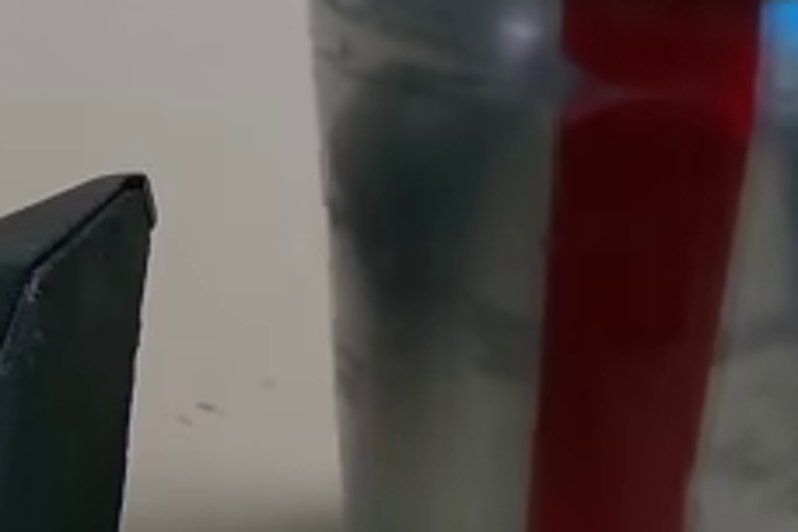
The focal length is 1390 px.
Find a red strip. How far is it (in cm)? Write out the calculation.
Location: (649, 152)
Edges: (542, 367), (709, 379)
Size in the image = sqrt((709 - 542)^2 + (379 - 367)^2) = 167 px
True size: about 1.1 cm
Depth = focal length * true size / size in the image = 1390 * 1.1 / 167 = 9.2 cm
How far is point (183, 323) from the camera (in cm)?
19.9
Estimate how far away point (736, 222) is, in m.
0.087
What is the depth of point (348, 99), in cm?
9.4
